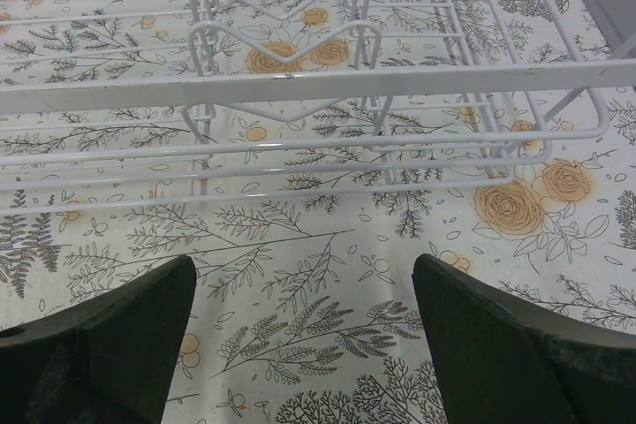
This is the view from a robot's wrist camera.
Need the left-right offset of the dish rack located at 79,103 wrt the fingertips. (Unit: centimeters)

left 6.7 cm

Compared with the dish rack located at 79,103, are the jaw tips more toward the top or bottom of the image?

bottom

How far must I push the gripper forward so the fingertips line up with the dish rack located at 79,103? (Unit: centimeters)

1.7 cm

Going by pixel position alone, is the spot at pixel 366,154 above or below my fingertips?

above

